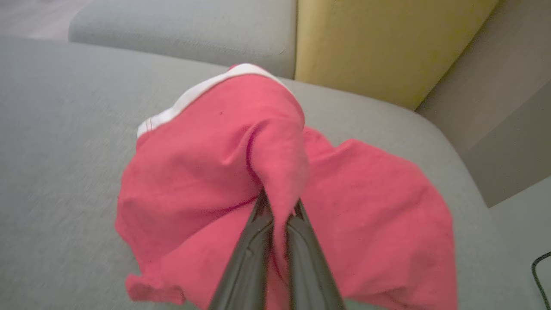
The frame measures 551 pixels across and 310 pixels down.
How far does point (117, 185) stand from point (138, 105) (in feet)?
0.376

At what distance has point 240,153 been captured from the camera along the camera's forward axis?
0.095 m

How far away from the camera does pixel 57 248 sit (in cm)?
15.8

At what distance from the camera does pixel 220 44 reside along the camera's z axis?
47.7 centimetres

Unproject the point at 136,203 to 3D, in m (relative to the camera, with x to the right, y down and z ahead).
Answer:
(-0.085, 0.019, 0.128)

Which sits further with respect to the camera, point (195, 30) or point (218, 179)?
point (195, 30)

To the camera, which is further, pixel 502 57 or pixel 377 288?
pixel 502 57

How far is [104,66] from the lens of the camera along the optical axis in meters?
0.296

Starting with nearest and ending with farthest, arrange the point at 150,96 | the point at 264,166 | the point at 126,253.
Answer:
the point at 264,166
the point at 126,253
the point at 150,96

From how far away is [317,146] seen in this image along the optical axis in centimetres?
22.6

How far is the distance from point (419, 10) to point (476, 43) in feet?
0.519

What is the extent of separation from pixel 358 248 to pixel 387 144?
7.34 inches

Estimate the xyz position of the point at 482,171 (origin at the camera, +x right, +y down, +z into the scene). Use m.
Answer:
(0.424, -0.001, 0.419)

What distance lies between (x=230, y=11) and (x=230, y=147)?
0.595 meters

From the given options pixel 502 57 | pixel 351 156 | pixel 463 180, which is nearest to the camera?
pixel 351 156

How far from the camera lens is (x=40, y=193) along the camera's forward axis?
0.578 feet

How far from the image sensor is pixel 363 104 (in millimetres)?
375

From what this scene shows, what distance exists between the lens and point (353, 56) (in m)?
0.420

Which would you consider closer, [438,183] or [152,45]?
[438,183]

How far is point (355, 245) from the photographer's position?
0.180 m

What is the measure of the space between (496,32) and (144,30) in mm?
707

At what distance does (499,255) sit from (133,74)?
516mm

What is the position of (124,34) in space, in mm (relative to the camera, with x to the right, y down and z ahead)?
(-341, -311, 461)
